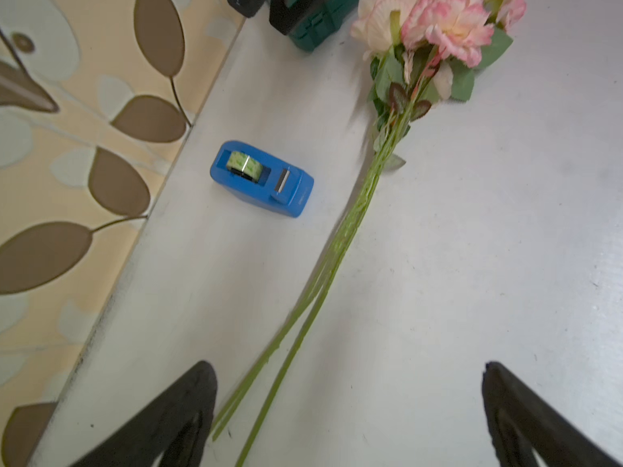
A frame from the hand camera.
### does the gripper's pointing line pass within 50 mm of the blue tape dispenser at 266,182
No.

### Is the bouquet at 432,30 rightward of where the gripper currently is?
Yes.

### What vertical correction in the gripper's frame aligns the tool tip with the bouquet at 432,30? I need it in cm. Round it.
The gripper should go 12 cm up.

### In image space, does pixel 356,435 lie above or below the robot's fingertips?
Pixel 356,435 appears below the robot's fingertips in the photo.

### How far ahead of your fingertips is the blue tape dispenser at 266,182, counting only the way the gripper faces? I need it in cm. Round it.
Looks like 23 cm.

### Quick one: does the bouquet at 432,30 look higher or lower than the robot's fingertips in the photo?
The bouquet at 432,30 is higher in the photo.

